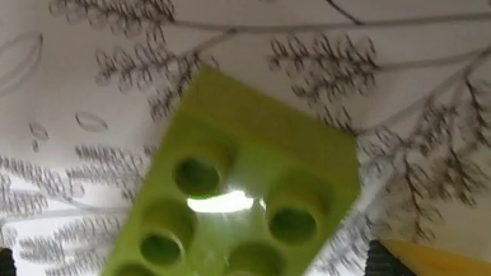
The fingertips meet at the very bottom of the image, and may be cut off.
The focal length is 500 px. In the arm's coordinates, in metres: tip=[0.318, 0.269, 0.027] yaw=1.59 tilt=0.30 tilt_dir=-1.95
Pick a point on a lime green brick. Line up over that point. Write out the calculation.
Lime green brick: pixel (227, 255)
Where the gripper would land: (191, 265)
Gap right in the picture ≈ 0.008 m
Gap up in the picture ≈ 0.009 m
Picture right, in the arm's axes = (cos(yaw), sin(yaw)) = (cos(1.59), sin(1.59)) = (-0.019, 1.000)
Picture up, in the arm's axes = (-sin(yaw), cos(yaw)) = (-1.000, -0.019)
Move = gap right · picture right + gap up · picture up = 0.008 · (-0.019, 1.000) + 0.009 · (-1.000, -0.019) = (-0.009, 0.008) m
New position = tip + move = (0.318, 0.269) + (-0.009, 0.008) = (0.309, 0.277) m
Length of the move = √((-0.009)² + 0.008²) = 0.012 m
Lined up already (within 0.02 m)? 0.012 < 0.02, so yes
